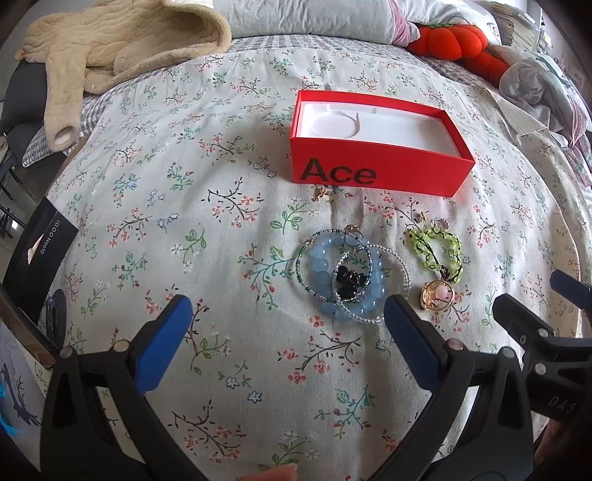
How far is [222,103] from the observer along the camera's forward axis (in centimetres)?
33.4

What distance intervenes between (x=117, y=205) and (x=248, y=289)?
0.638 ft

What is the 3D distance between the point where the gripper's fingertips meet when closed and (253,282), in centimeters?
4.9

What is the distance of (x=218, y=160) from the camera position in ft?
0.79

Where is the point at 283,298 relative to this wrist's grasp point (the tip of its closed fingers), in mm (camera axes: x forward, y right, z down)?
(36, -1, 14)

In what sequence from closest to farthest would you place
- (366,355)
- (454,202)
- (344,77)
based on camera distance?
(366,355), (454,202), (344,77)

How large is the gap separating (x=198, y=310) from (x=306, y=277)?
0.09 m

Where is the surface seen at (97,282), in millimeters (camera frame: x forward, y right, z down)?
(167, -189, 50)

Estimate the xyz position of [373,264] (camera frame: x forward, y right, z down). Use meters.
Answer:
(0.172, 0.070, 0.025)

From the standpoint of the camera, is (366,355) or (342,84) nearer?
(366,355)

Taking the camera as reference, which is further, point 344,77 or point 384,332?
point 344,77

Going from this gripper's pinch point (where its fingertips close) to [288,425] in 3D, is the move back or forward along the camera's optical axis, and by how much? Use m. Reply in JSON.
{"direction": "back", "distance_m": 0.018}

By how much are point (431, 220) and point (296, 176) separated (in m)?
0.14

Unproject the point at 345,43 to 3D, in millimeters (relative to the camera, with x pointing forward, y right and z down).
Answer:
(453, 164, -527)

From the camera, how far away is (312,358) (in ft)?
0.46

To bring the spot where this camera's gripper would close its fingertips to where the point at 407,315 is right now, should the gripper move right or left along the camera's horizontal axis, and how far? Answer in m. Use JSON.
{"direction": "right", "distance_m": 0.054}

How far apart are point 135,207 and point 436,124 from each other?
0.36m

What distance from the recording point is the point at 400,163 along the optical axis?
0.580ft

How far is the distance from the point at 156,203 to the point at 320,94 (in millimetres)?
213

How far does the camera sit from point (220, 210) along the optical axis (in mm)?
203

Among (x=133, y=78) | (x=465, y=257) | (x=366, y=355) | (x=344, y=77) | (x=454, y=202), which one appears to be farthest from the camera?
(x=133, y=78)

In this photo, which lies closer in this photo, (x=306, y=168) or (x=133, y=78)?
(x=306, y=168)

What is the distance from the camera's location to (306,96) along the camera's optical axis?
0.721ft

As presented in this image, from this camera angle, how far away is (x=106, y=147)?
29.4 cm

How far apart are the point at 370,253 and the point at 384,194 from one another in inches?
2.65

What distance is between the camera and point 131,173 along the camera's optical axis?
241mm

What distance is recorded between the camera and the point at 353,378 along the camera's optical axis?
13.1 centimetres
